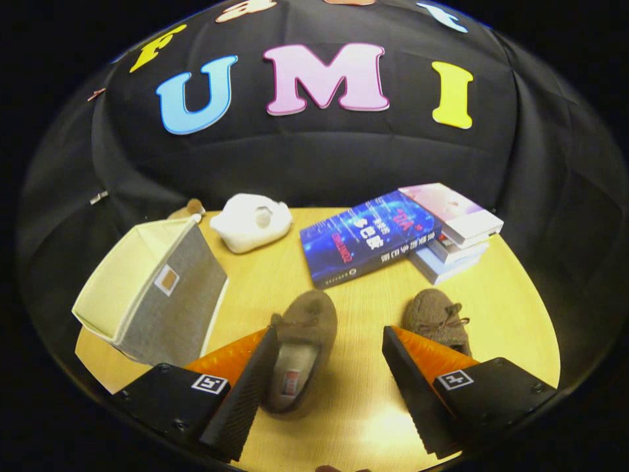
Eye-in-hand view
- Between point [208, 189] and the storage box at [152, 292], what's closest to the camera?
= storage box at [152, 292]
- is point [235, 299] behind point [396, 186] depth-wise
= Nope
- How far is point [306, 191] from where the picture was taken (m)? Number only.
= 0.701
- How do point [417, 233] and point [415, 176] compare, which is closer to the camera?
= point [417, 233]
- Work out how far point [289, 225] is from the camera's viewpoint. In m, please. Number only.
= 0.529
